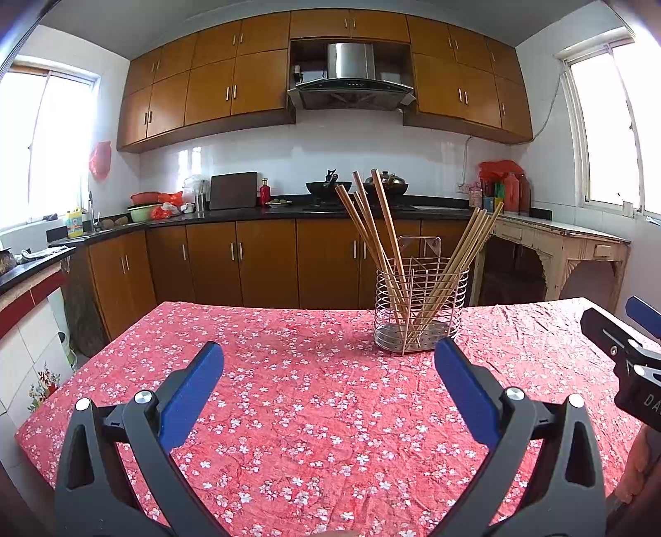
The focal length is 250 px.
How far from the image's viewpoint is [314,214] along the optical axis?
1.45m

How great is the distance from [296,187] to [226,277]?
0.90 meters

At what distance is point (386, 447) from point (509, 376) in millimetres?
217

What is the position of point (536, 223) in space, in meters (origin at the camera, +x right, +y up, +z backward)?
(0.901, 0.196, -0.829)

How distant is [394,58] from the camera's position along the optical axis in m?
1.52

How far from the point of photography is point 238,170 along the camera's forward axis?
1914 millimetres

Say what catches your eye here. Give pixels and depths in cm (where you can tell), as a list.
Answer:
- wire utensil holder (422, 306)
- red floral tablecloth (310, 413): 25.3 cm

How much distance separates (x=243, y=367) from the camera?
0.33m

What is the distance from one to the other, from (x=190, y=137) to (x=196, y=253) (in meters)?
1.11

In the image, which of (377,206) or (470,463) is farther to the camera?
(377,206)

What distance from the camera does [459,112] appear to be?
1.41m

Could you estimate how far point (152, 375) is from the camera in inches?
10.96

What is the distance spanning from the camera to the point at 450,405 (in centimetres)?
24.8

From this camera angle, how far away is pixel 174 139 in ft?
5.50

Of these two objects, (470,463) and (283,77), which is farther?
(283,77)

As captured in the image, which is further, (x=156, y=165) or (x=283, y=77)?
(x=156, y=165)

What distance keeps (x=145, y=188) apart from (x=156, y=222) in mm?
801

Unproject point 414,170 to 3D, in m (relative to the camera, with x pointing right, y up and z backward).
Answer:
(0.695, 0.798, -1.895)
